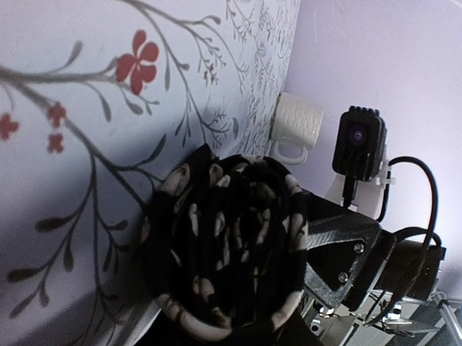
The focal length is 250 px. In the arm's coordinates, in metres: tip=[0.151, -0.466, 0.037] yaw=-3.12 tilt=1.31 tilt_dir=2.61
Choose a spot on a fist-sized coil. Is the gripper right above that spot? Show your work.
Fist-sized coil: at (224, 246)
Going straight down, the gripper lands at: (162, 271)
Gap right in the picture ≈ 0.014 m
Gap up in the picture ≈ 0.024 m
Picture right, in the arm's axes = (cos(yaw), sin(yaw)) = (cos(-3.12), sin(-3.12)) = (-1.000, -0.022)
Picture up, in the arm's axes = (-sin(yaw), cos(yaw)) = (0.022, -1.000)
Move = gap right * picture right + gap up * picture up = 0.014 * (-1.000, -0.022) + 0.024 * (0.022, -1.000) = (-0.013, -0.024) m
Goal = tip + move = (0.151, -0.466) + (-0.013, -0.024) = (0.138, -0.490) m
Length of the move = sqrt((-0.013)^2 + (-0.024)^2) = 0.027 m
Lined up (within 0.02 m)? 0.027 >= 0.02, so no
